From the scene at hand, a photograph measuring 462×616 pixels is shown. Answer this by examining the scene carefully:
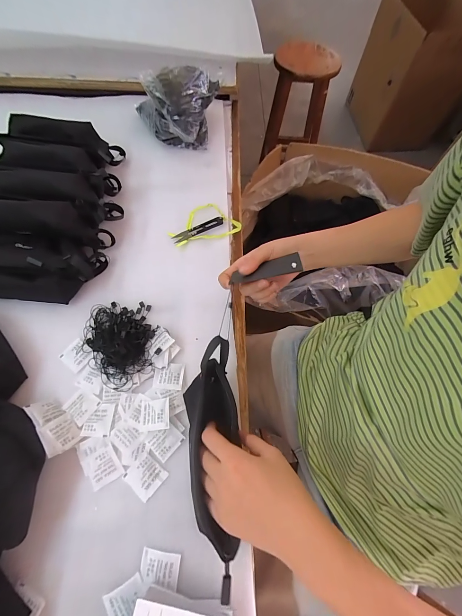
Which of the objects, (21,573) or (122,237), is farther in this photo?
(122,237)

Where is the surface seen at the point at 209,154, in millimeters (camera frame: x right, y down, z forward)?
(-48, -348, 622)

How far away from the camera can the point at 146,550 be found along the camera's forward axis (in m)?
0.309

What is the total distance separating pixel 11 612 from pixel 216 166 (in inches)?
28.82

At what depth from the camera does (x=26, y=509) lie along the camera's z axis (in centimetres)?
30.2

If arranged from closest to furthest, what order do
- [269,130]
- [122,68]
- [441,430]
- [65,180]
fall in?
[441,430]
[65,180]
[122,68]
[269,130]

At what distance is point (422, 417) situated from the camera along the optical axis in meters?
0.249

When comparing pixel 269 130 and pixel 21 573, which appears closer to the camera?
pixel 21 573

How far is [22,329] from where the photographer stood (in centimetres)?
43.3

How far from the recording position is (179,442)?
362 millimetres

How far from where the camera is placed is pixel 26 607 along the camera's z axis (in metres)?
0.280

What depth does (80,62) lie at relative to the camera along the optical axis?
2.271 feet

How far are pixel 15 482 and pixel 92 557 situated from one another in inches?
4.75

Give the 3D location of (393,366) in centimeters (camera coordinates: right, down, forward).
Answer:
(17.0, 6.2, 28.7)

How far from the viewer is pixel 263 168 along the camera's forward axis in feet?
2.986

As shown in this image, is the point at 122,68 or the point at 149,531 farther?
the point at 122,68

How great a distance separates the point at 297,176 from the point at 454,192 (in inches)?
29.79

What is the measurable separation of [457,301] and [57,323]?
1.663 feet

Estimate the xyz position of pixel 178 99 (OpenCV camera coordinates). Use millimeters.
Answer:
(-104, -417, 546)

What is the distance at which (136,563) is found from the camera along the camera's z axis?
0.305 m

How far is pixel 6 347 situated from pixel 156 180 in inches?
15.89

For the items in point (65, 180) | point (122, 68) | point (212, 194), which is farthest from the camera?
point (122, 68)

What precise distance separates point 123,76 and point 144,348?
0.803 metres
